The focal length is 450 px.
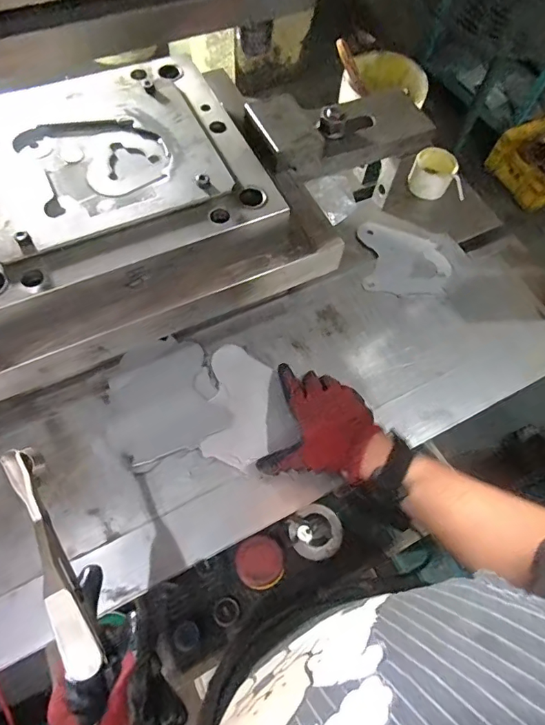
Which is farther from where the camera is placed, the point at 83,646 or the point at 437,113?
the point at 437,113

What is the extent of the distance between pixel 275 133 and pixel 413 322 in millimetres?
313

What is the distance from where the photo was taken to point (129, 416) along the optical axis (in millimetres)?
552

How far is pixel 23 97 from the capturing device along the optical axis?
0.520m

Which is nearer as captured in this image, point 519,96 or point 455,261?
point 455,261

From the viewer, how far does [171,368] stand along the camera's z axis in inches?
22.51

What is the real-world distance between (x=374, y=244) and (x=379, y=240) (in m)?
0.012

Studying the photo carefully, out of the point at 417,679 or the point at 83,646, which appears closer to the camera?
the point at 417,679

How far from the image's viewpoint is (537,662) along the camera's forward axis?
0.197 meters

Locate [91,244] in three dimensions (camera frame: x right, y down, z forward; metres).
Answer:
(-0.175, -0.114, 0.434)

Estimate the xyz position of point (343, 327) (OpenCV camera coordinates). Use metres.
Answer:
(0.100, -0.050, 0.635)

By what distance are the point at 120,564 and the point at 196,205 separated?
0.395 m

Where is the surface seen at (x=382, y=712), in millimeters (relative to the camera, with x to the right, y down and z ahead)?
(51, 163, 212)

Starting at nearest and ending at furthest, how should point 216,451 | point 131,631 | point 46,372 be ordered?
point 131,631, point 46,372, point 216,451

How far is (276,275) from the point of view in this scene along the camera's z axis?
1.673ft

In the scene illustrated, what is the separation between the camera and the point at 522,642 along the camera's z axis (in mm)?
207

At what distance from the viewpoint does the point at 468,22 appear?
73.12 inches

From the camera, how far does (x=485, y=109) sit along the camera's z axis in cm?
223.3

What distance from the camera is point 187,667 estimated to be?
1.673 feet

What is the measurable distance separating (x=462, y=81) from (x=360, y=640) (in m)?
2.407

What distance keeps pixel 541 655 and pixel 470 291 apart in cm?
56.3

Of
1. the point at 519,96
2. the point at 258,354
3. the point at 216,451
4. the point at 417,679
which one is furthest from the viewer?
the point at 519,96

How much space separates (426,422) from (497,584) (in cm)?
35.1
